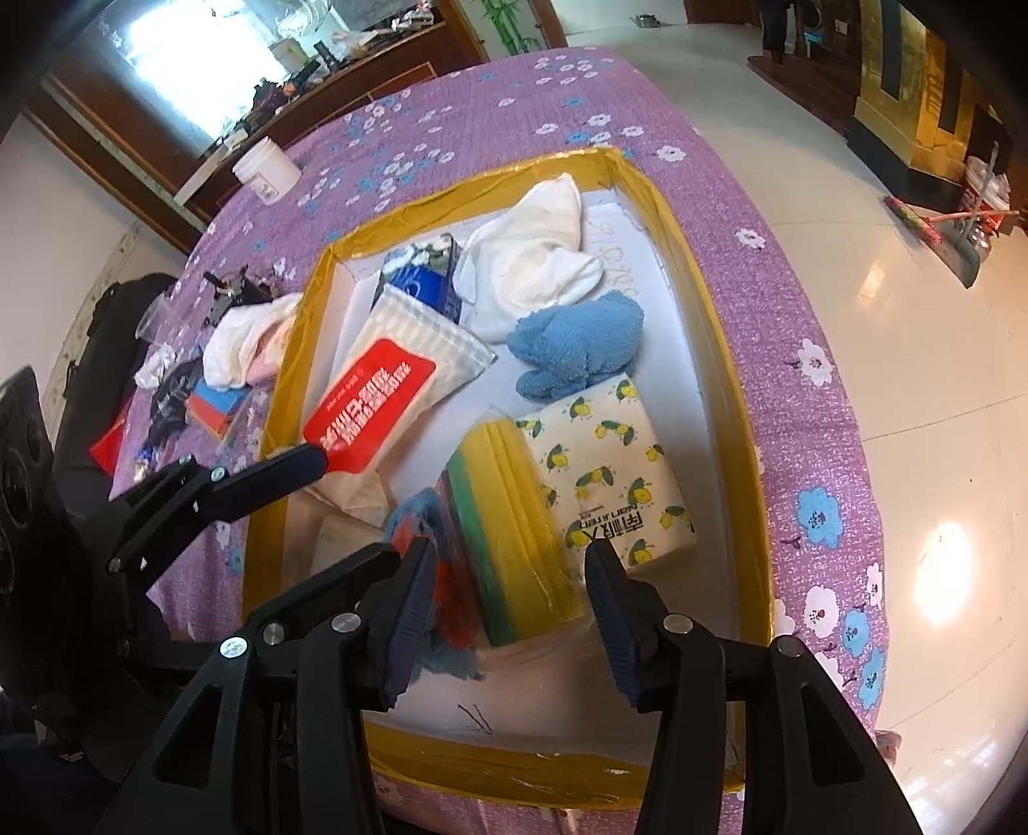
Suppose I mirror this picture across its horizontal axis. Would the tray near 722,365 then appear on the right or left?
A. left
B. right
B
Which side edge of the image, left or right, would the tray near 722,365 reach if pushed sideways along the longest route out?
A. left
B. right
A
